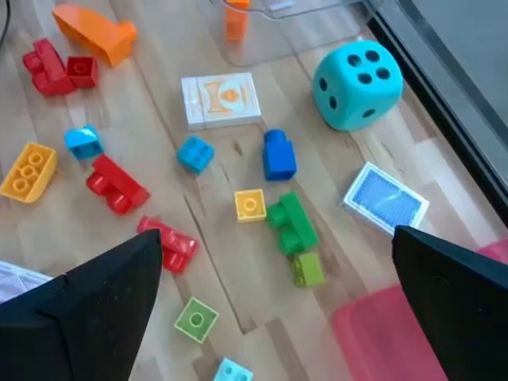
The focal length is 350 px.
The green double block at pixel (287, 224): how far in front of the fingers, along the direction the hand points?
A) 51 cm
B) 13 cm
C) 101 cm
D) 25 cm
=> D
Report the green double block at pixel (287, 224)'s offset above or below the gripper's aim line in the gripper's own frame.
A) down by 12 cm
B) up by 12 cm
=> A
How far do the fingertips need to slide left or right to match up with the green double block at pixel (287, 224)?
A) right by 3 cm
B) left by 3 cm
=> A
